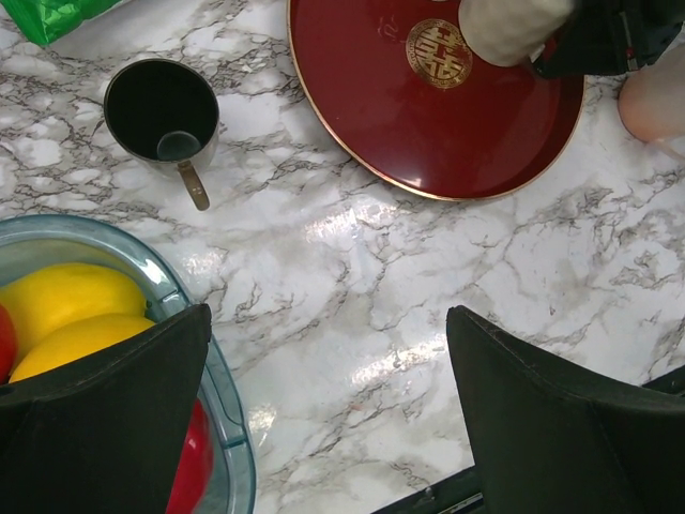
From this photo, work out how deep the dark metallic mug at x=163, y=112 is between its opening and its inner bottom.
Around 0.082 m
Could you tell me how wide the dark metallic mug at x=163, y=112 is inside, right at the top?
Around 0.061 m
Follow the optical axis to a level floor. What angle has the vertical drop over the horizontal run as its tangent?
Around 75°
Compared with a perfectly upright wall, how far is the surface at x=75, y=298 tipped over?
Around 71°
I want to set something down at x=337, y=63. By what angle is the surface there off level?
Around 1°
